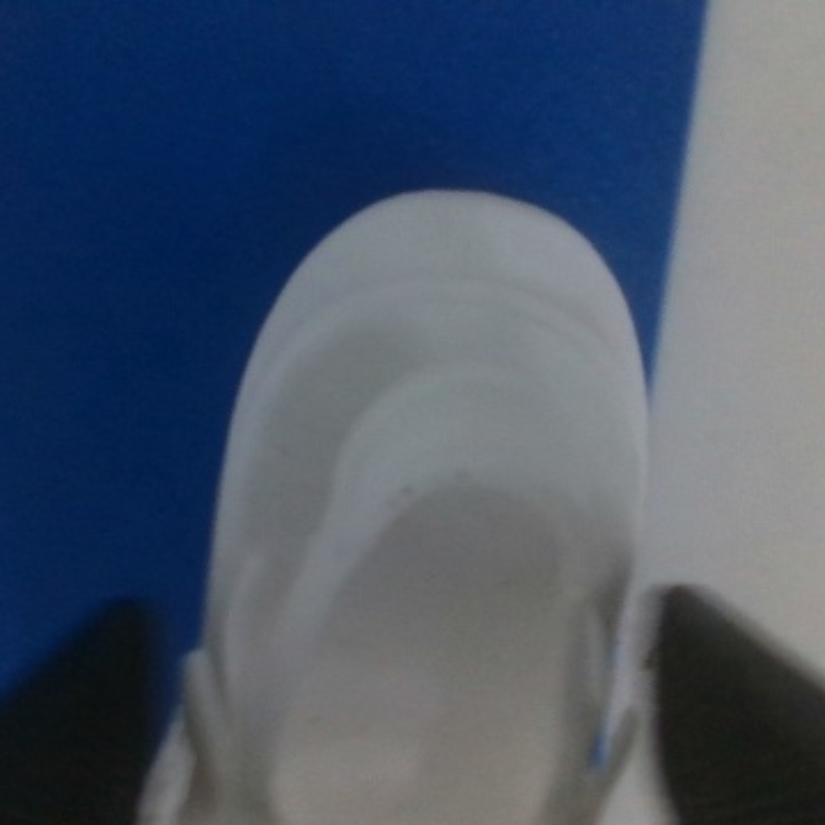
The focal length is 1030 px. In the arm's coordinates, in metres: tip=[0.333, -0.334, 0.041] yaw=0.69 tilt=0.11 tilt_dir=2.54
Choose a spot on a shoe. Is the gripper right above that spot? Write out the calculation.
Shoe: at (434, 436)
Where the gripper would land: (410, 667)
Error right in the picture: about 0.004 m
Error up in the picture: about 0.027 m
Picture right, in the arm's axes = (cos(yaw), sin(yaw)) = (cos(0.69), sin(0.69)) = (0.771, 0.637)
Picture up, in the arm's axes = (-sin(yaw), cos(yaw)) = (-0.637, 0.771)
Move = error right * picture right + error up * picture up = 0.004 * (0.771, 0.637) + 0.027 * (-0.637, 0.771) = (-0.014, 0.023) m
Target = tip + move = (0.333, -0.334) + (-0.014, 0.023) = (0.319, -0.311) m
Length of the move = sqrt((-0.014)^2 + 0.023^2) = 0.027 m
Lined up (within 0.02 m)? 0.027 >= 0.02, so no
